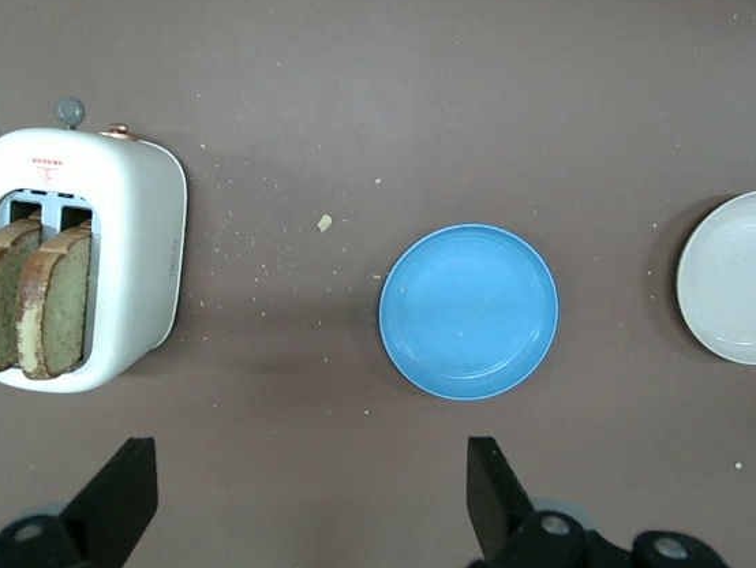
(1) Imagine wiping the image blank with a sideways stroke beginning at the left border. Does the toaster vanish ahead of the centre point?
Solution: Yes.
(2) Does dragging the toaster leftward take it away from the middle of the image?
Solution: Yes.
